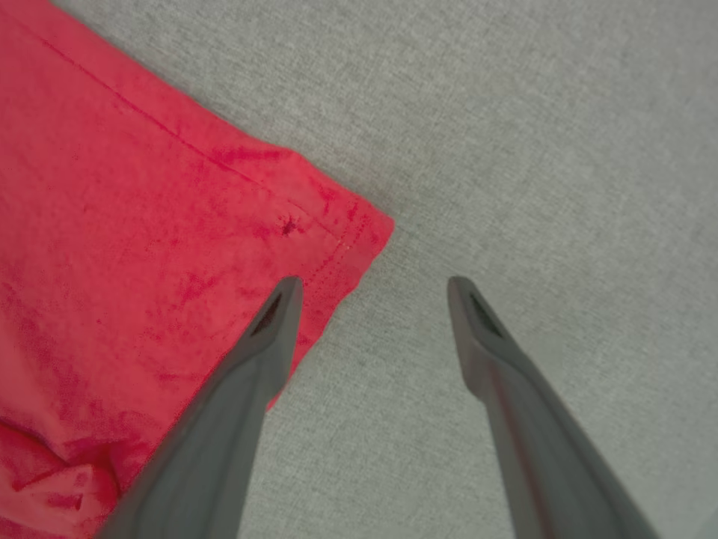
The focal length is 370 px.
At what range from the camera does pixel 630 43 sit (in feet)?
0.491

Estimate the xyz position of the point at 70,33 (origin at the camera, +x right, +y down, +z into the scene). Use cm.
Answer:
(-10.5, -8.6, 13.0)

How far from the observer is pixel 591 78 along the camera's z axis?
0.150 metres

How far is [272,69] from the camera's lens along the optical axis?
0.452ft

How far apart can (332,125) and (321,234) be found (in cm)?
4.3

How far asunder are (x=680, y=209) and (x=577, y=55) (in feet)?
0.287

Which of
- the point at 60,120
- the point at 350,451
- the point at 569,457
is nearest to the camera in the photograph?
the point at 569,457

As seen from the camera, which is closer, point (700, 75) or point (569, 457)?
point (569, 457)

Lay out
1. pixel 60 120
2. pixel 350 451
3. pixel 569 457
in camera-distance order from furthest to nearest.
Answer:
pixel 350 451
pixel 60 120
pixel 569 457

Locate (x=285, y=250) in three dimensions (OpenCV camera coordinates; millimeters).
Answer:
(-30, -8, 149)

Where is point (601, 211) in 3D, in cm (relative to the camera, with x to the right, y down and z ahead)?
(10.9, -2.6, 16.0)

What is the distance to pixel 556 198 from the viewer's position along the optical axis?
0.156 meters

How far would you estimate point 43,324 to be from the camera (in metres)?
0.147

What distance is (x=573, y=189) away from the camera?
15.6cm

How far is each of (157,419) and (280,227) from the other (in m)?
0.100

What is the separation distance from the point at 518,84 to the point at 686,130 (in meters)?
0.086

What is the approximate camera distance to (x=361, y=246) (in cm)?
15.1

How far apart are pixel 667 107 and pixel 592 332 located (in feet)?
0.353

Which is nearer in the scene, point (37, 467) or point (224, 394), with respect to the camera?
point (224, 394)

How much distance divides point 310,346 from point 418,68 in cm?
12.1

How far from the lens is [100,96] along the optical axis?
0.439 feet

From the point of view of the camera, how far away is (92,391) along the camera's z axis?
0.505ft

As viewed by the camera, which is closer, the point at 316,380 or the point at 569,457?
the point at 569,457
